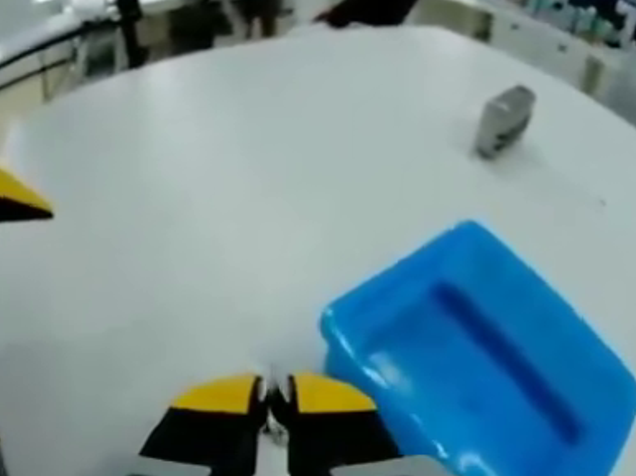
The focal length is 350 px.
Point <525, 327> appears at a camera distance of 186 mm.
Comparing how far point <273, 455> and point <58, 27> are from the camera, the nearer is point <273, 455>.
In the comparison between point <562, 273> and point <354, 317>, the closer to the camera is point <354, 317>.
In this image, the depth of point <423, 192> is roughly 308 mm.
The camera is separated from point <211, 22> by 1709 mm.
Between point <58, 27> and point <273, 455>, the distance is 798 mm.
